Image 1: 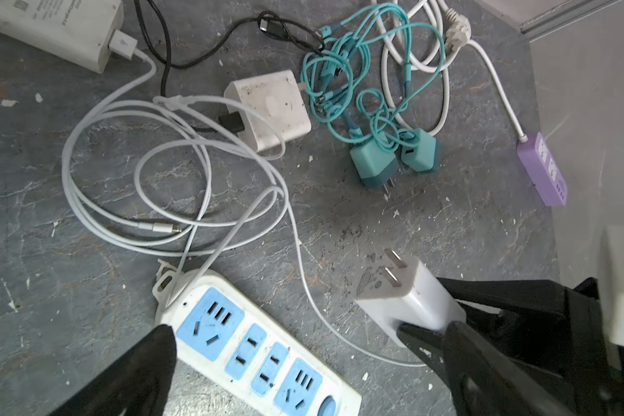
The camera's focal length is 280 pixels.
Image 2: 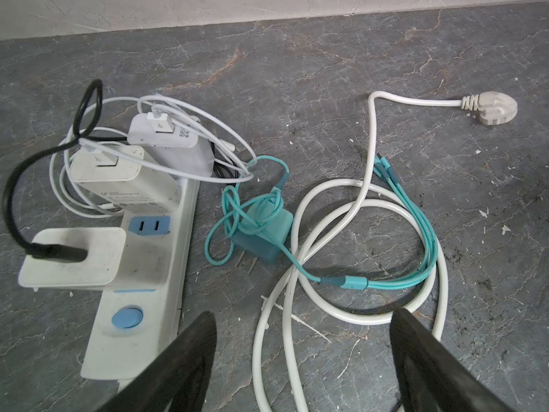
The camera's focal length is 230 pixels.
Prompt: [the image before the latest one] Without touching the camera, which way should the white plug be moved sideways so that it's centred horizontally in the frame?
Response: Left

